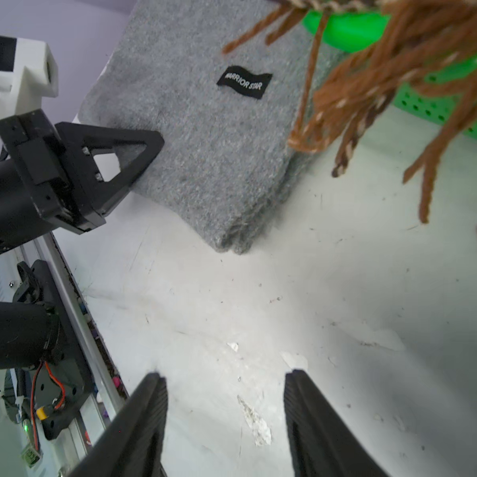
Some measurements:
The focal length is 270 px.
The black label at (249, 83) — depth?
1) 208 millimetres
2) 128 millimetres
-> 1)
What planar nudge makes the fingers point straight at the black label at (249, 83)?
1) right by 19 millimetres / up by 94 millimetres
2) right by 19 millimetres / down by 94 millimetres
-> 1)
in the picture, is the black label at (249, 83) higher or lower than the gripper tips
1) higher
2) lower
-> 1)
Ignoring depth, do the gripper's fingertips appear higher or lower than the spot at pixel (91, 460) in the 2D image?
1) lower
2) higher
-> 2)
